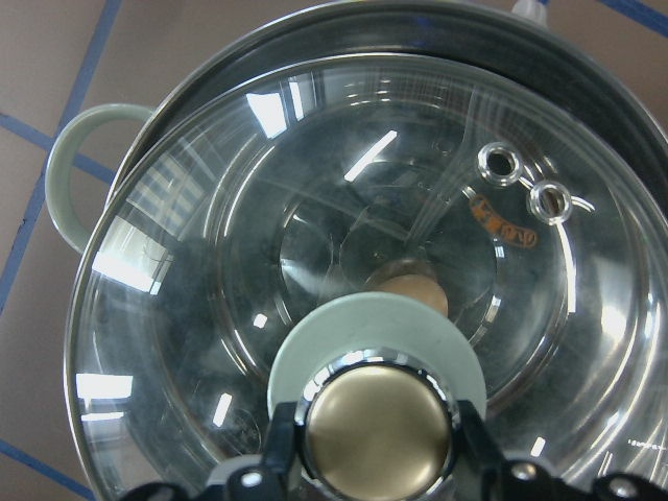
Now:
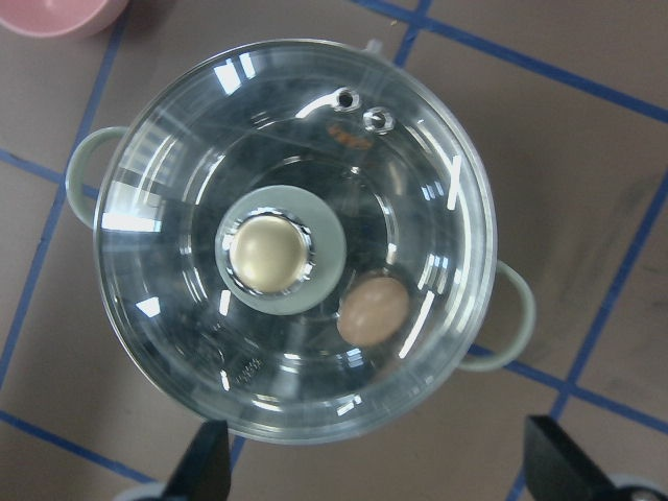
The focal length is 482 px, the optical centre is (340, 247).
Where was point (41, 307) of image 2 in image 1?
[21, 304]
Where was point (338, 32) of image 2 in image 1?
out of view
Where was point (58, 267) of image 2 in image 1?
[44, 258]
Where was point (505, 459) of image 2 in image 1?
out of view
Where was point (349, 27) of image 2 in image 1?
out of view
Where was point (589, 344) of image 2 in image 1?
out of view
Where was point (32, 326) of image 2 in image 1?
[10, 325]
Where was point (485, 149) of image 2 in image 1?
hidden
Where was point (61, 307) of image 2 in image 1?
[46, 307]
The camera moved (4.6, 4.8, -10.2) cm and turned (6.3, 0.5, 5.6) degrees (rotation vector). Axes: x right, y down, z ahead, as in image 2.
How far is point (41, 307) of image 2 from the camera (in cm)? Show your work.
Same point in image 1: (21, 304)
Lens distortion: small
Corrected for the turn = (21, 304) rotated by (-6.3, -0.5, -5.6) degrees = (17, 391)
Parallax in y = 391 - 307 = 84 px
Pixels from centre = 391 - 247 = 144 px
Depth = (focal length × move down - pixels from centre × move ahead) / parallax = (482 × 4.8 - 144 × (-10.2)) / 84 = (2313.6 - (-1468.8)) / 84 = 3782.4 / 84 = 45.0 cm
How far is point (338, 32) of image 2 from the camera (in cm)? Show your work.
Same point in image 1: out of view, so can't triangulate
Depth ≈ 40.3 cm
